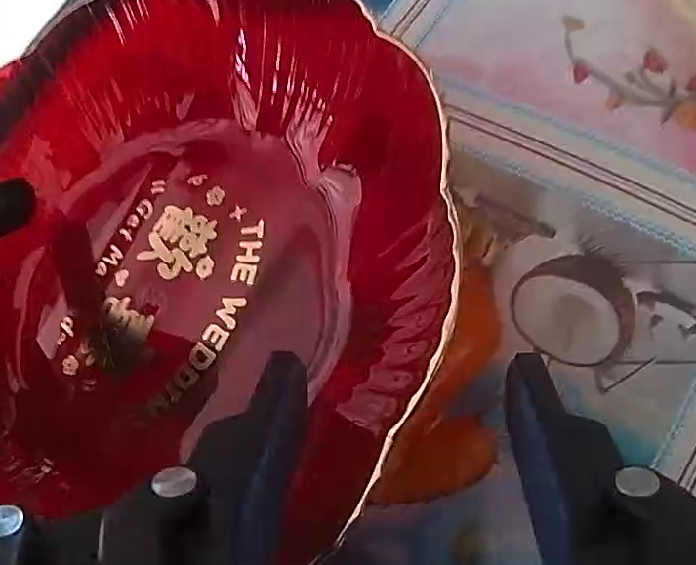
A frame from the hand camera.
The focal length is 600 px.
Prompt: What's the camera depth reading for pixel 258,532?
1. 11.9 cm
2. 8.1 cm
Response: 2. 8.1 cm

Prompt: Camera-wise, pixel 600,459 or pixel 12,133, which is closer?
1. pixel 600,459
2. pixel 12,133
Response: 1. pixel 600,459

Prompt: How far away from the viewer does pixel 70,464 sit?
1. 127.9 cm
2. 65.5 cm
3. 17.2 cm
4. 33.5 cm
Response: 3. 17.2 cm

